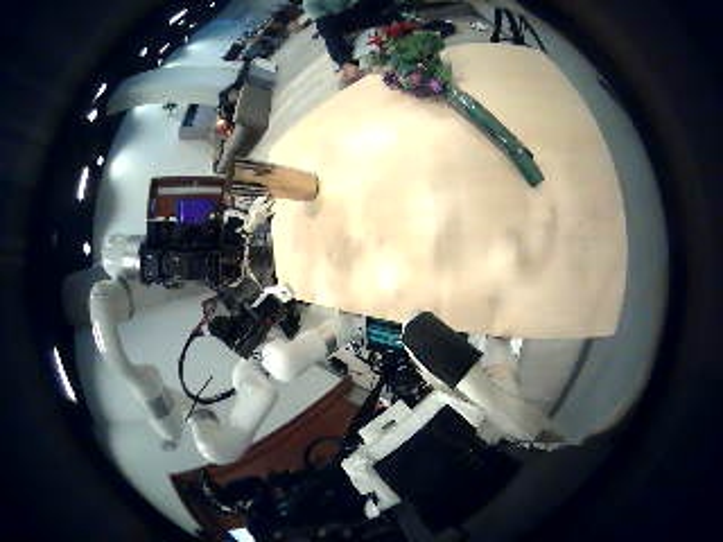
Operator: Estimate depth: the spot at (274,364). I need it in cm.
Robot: 34.1
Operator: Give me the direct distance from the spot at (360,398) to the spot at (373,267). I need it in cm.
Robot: 173.4
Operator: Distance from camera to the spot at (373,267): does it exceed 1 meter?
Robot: Nope
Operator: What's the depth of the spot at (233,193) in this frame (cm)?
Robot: 37.0
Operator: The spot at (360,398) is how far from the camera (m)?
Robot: 1.513
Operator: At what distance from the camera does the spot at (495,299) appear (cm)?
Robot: 28.8
